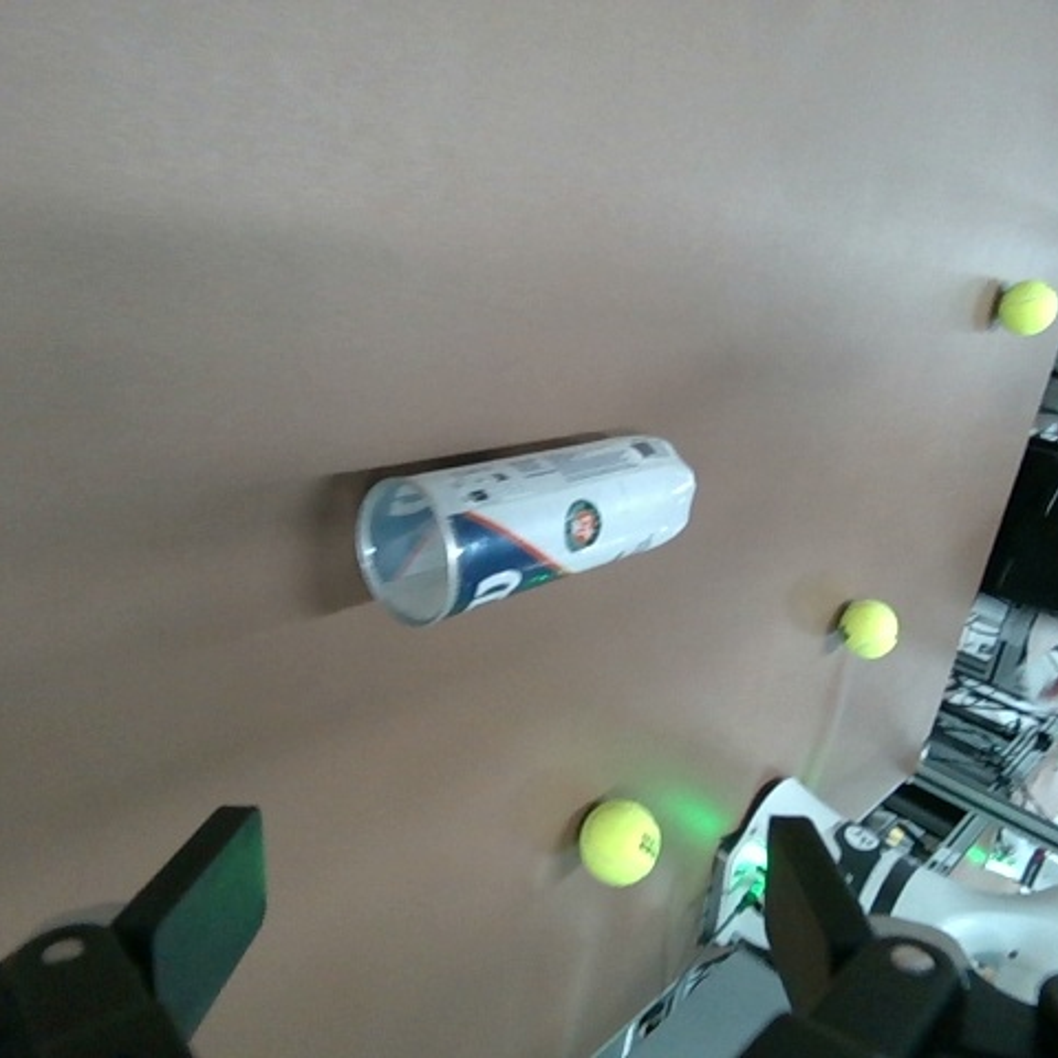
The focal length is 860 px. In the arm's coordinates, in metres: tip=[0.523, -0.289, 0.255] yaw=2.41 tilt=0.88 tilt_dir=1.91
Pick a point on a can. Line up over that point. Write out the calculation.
Can: at (452, 541)
Going straight down, the gripper lands at: (46, 500)
Gap right in the picture ~ 0.147 m
Gap up in the picture ~ -0.055 m
Picture right, in the arm's axes = (cos(yaw), sin(yaw)) = (cos(2.41), sin(2.41)) = (-0.744, 0.668)
Picture up, in the arm's axes = (-sin(yaw), cos(yaw)) = (-0.668, -0.744)
Move = gap right * picture right + gap up * picture up = 0.147 * (-0.744, 0.668) + (-0.055) * (-0.668, -0.744) = (-0.073, 0.139) m
Target = tip + move = (0.523, -0.289) + (-0.073, 0.139) = (0.450, -0.150) m
Distance to move = sqrt((-0.073)**2 + 0.139**2) = 0.157 m
Lined up before the move (within 0.02 m)? 0.157 >= 0.02, so no
